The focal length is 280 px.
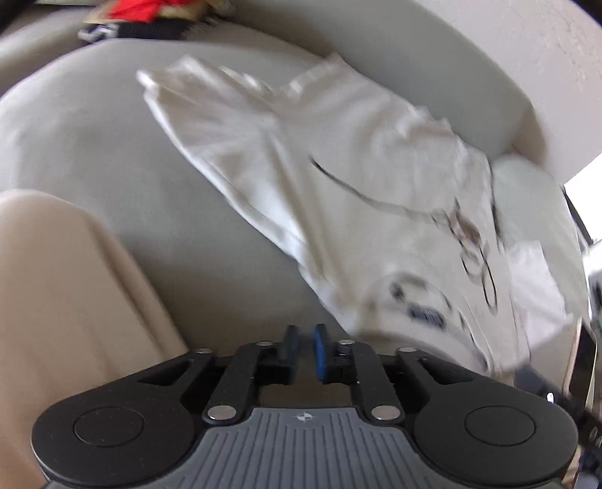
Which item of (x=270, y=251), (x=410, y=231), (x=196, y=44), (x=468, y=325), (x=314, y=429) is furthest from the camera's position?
(x=196, y=44)

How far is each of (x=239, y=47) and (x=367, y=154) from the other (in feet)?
1.032

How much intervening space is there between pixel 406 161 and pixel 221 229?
0.946 ft

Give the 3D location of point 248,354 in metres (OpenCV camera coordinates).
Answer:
(-0.019, 0.030, 0.091)

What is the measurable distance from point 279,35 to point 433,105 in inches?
15.42

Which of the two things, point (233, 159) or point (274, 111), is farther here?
point (274, 111)

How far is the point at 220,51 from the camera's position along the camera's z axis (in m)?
0.340

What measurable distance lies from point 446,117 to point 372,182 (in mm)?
435

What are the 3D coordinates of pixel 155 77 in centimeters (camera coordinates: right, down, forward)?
(-17.2, -21.4, 23.2)

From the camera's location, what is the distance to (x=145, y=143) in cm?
19.0

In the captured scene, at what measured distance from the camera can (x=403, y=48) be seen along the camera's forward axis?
0.462 meters

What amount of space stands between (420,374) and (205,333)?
0.384 feet

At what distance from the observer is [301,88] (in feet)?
1.143

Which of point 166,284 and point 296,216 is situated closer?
point 166,284

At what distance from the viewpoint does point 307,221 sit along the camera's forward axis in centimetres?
20.8

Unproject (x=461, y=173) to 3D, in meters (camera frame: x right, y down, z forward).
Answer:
(0.281, -0.166, 0.432)

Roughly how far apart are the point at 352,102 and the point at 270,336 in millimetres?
391

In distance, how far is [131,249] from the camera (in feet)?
0.493

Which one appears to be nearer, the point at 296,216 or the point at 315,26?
the point at 296,216

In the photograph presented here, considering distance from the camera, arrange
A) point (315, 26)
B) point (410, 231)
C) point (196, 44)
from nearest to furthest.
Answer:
point (410, 231) < point (196, 44) < point (315, 26)

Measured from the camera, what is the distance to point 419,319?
20.2 cm

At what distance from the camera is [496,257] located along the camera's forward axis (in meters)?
0.337

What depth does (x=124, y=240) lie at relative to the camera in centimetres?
15.0
